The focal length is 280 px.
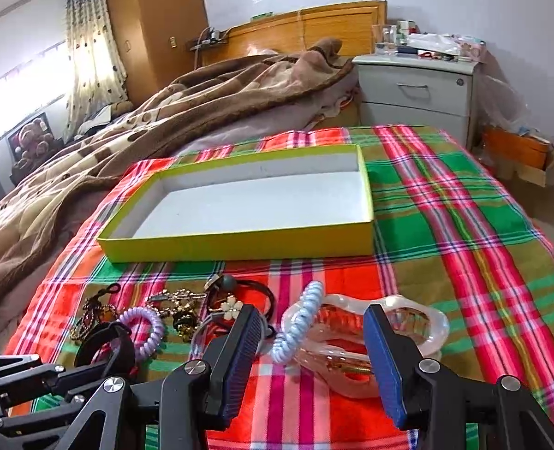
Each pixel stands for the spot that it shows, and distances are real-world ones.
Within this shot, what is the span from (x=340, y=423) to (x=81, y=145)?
165.9 cm

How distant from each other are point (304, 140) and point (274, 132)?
0.340m

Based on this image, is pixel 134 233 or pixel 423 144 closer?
pixel 134 233

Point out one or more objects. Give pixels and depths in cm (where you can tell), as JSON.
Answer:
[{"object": "clear clip", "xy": [408, 324]}, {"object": "blue coil", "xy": [298, 319], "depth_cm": 13.5}]

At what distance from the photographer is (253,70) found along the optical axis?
3.690ft

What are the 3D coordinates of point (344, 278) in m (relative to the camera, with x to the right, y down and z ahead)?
(0.049, 0.039, 0.203)

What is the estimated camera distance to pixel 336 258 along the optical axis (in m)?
0.221

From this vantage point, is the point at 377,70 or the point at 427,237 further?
the point at 377,70

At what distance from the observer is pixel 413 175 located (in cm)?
29.5

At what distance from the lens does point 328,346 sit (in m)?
0.132

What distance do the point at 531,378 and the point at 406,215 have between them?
0.590 feet

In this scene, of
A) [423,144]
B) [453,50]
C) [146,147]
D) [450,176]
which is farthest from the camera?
[453,50]

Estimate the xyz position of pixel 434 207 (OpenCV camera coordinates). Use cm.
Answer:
(15.0, -1.8, 24.2)

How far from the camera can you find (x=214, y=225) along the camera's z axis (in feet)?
0.946

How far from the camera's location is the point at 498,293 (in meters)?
0.155

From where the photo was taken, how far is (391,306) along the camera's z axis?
5.48 inches

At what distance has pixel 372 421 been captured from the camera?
119 mm

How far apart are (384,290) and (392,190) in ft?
0.446
